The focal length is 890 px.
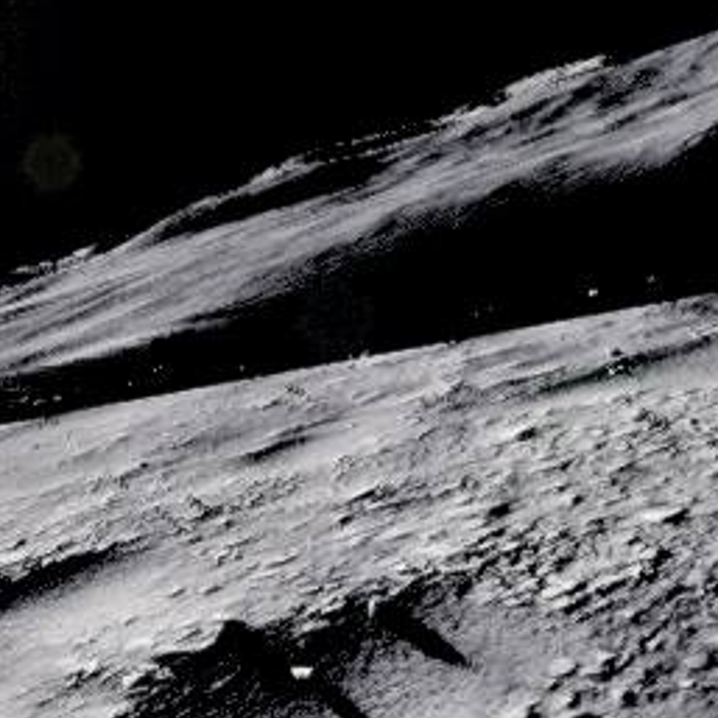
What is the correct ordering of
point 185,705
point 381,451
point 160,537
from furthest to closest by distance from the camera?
point 381,451 > point 160,537 > point 185,705

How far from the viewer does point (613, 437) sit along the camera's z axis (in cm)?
257

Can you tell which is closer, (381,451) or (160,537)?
(160,537)

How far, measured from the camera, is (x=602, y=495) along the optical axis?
6.81ft

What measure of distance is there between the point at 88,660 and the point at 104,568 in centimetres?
61

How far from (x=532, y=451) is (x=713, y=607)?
3.73 feet

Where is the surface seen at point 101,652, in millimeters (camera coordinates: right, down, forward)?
(-519, 572, 1787)

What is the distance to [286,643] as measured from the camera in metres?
1.66

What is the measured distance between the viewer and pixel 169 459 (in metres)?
3.98

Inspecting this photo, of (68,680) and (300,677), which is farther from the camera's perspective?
(68,680)

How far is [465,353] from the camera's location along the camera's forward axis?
501 centimetres

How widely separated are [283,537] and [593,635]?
3.16 ft

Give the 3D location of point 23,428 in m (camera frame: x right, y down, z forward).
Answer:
(-2.31, 0.49, 5.89)

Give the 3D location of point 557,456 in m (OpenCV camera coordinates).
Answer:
(0.47, 0.23, 2.49)

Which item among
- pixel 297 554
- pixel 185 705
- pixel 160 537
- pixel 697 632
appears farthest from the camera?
pixel 160 537

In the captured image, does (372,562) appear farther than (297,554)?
No

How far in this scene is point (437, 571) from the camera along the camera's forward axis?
182cm

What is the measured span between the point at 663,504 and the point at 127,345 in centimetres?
6808

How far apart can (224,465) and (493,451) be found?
120 centimetres

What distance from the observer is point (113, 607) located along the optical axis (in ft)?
6.60

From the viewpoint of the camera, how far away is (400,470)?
2.73 metres

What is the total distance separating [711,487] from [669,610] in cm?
54

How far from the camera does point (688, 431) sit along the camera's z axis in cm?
245
